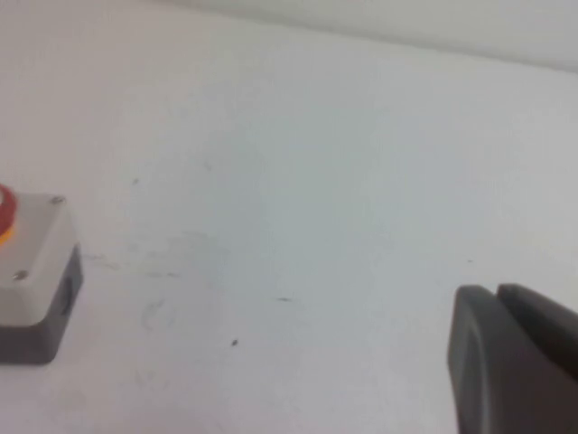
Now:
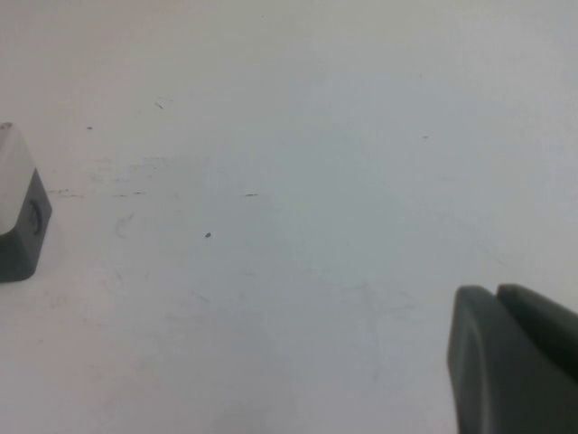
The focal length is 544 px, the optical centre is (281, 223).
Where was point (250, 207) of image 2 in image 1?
[282, 315]
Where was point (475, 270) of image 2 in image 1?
out of view
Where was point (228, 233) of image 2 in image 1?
[256, 344]
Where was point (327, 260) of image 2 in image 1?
[354, 401]
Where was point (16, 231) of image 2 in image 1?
[45, 319]
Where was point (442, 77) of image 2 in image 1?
[494, 191]
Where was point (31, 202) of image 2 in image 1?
[65, 280]
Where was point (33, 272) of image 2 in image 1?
[54, 356]
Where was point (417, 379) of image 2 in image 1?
out of view
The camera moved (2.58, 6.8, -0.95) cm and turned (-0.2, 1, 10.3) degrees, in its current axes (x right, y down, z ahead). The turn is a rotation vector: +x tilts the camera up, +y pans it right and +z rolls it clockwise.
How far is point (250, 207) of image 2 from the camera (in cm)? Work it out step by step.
In image 1: (282, 315)
Lens distortion: small
Without the rotation = (282, 315) rotated by (0.2, -1, -10.3) degrees = (289, 312)
Parallax in y = 312 − 207 = 105 px
Pixels from centre = 312 − 223 = 89 px
Depth = (focal length × move down − pixels from centre × move ahead) / parallax = (544 × 6.8 − 89 × (-0.95)) / 105 = (3699.2 − (-84.55)) / 105 = 3783.75 / 105 = 36.0 cm
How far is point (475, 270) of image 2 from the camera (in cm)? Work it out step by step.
In image 1: out of view, so can't triangulate
Estimated depth ≈ 30.5 cm
